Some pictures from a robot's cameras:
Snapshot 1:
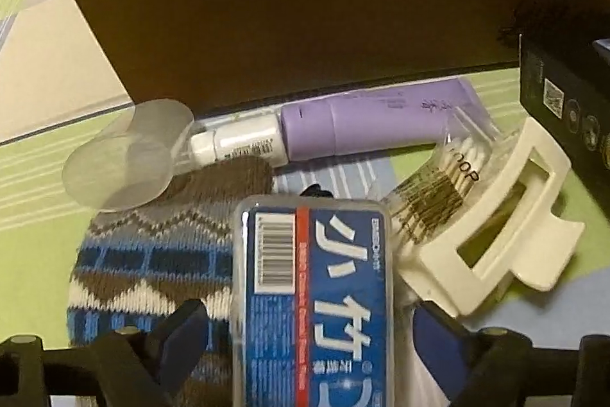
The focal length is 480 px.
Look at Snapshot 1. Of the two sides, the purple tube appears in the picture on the right.
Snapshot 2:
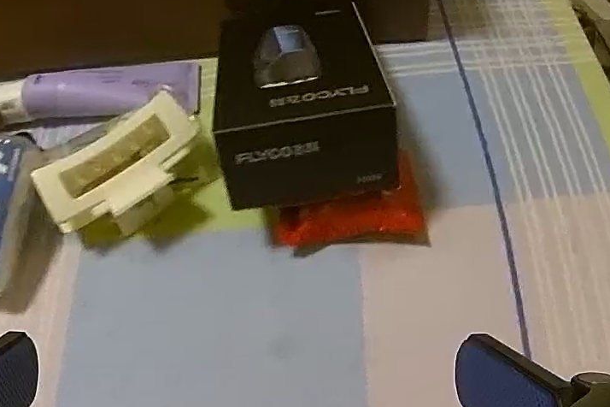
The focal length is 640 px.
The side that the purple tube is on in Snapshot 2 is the left.
